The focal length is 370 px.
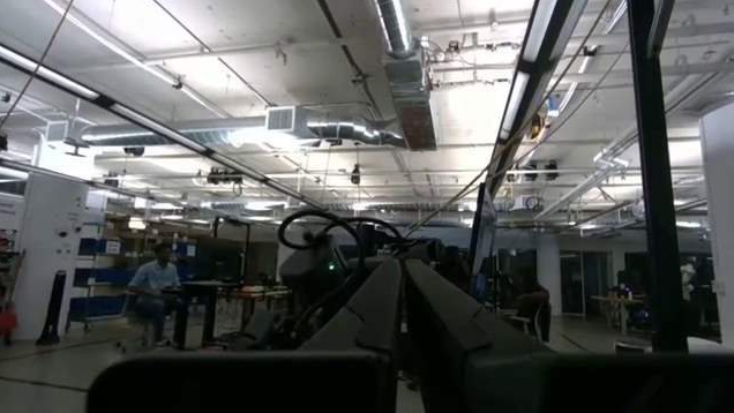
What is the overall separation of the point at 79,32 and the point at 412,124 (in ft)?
9.59

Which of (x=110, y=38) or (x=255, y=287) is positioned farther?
(x=255, y=287)

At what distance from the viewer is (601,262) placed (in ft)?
16.23

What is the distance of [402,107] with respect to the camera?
3.36 metres

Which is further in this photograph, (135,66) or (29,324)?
(29,324)

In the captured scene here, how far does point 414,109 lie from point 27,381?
4.20 meters

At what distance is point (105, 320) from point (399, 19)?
17.577ft

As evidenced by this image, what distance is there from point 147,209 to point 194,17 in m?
3.48

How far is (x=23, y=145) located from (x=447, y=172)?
5640mm

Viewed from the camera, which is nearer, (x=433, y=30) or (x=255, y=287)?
(x=433, y=30)

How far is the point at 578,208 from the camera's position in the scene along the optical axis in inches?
200.26

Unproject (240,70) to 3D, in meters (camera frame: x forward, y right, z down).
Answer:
(3.494, -1.179, -1.264)

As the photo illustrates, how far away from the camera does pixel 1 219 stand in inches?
176.89

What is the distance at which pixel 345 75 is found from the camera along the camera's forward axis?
3.51 meters

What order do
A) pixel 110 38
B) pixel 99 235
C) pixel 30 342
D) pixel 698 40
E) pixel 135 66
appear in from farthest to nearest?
pixel 99 235 > pixel 30 342 > pixel 135 66 > pixel 110 38 > pixel 698 40

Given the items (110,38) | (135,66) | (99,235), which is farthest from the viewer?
(99,235)

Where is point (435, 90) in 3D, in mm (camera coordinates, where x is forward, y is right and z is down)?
(3449, 632, -1068)

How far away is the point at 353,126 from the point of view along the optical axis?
383.4 cm

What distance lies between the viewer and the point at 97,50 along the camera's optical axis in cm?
325.5

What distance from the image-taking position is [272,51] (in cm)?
324.4

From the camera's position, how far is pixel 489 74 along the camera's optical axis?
10.537 ft

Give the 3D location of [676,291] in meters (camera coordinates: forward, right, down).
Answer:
(0.624, 0.527, 0.144)

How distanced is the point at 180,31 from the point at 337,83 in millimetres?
1387
